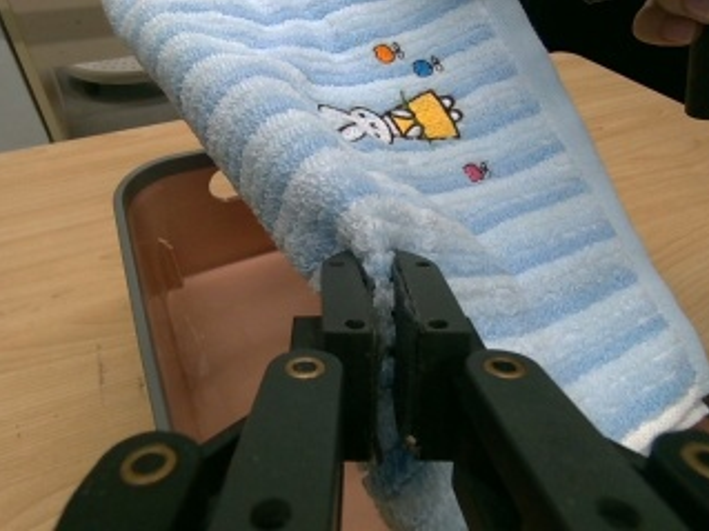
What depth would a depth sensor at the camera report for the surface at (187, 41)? Around 0.145 m.
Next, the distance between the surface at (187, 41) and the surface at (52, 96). Just about 1.523 m.
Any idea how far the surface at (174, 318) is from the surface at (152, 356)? About 0.124 m apart.
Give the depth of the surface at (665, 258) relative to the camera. Approximately 0.376 m.
